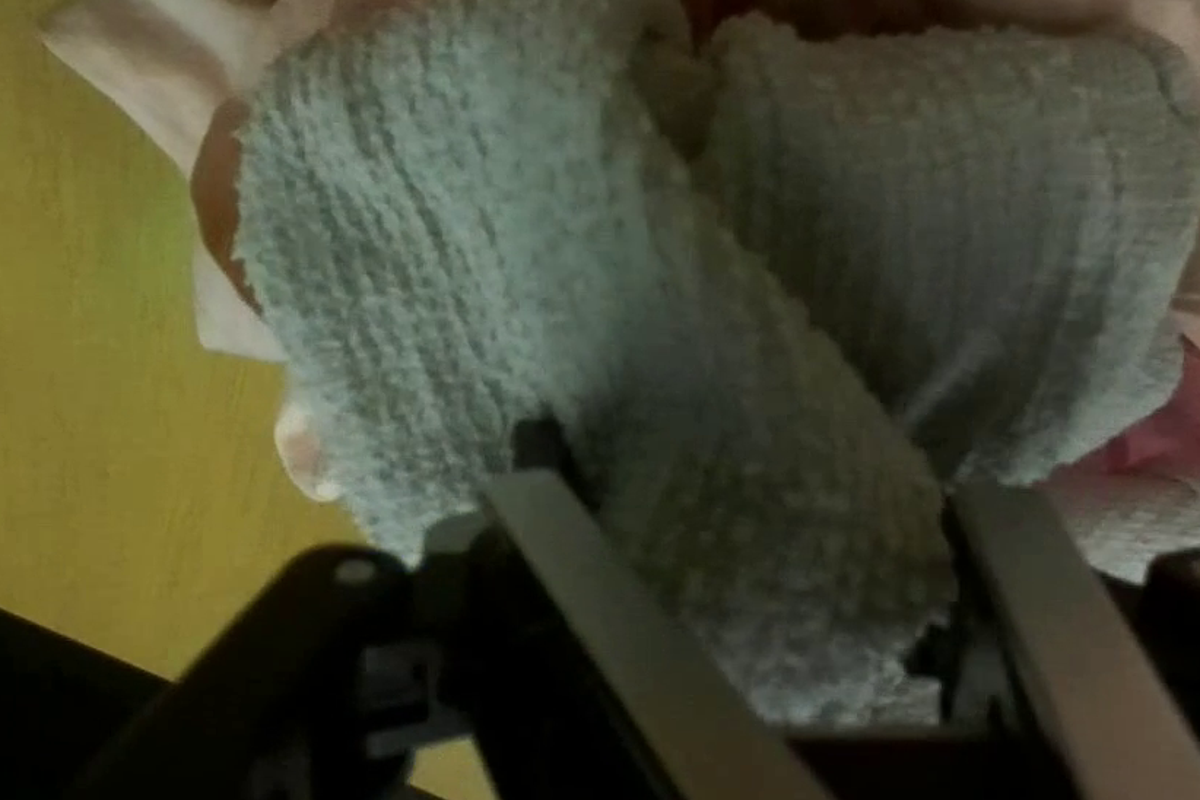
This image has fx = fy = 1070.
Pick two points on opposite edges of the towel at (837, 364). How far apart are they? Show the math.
Actual span ≈ 14.5 cm
Edge pixels: (254, 291), (1158, 405)
Span in the image = √((1158 - 254)² + (405 - 291)²) = 911 px
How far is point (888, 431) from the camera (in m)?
0.132
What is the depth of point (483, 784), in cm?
62.2
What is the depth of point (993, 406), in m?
0.155
